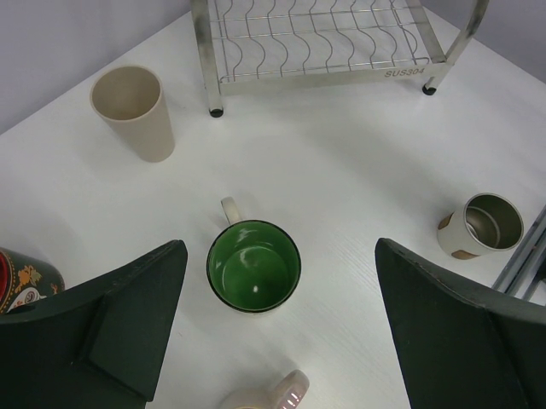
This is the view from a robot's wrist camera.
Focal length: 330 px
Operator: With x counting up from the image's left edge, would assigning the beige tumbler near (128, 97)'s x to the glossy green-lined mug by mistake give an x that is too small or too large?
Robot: too small
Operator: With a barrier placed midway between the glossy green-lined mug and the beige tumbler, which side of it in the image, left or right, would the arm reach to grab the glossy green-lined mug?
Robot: right
